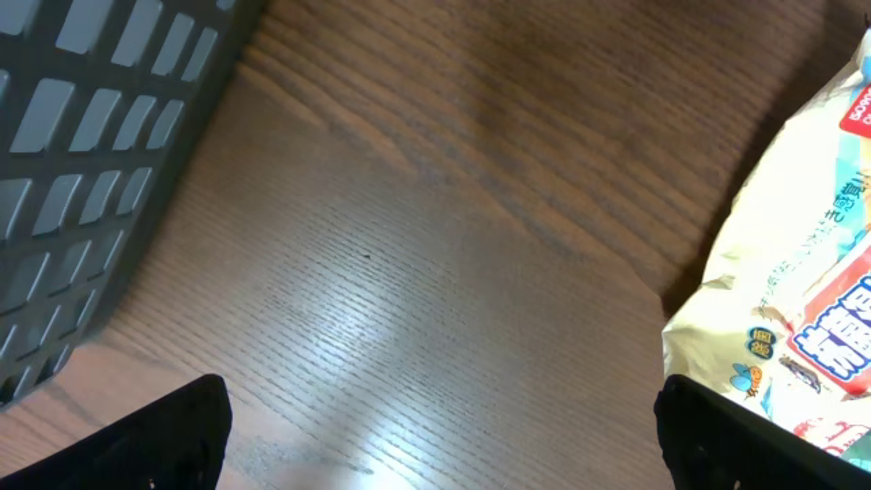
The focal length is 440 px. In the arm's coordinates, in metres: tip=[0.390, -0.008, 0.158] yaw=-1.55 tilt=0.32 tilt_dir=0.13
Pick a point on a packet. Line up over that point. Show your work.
Packet: pixel (766, 338)
Spot straight below the gripper: (447, 264)
Error right in the picture: about 0.160 m
Error up in the picture: about -0.029 m
Picture right, in the arm's axes = (cos(yaw), sin(yaw)) = (cos(-1.55), sin(-1.55)) = (0.021, -1.000)
Picture up, in the arm's axes = (-sin(yaw), cos(yaw)) = (1.000, 0.021)
Move = error right * picture right + error up * picture up = 0.160 * (0.021, -1.000) + (-0.029) * (1.000, 0.021) = (-0.026, -0.161) m
Goal = tip + move = (0.390, -0.008) + (-0.026, -0.161) = (0.364, -0.169) m
Length of the move = sqrt((-0.026)^2 + (-0.161)^2) = 0.163 m
Already lined up (within 0.02 m)? 0.163 >= 0.02, so no
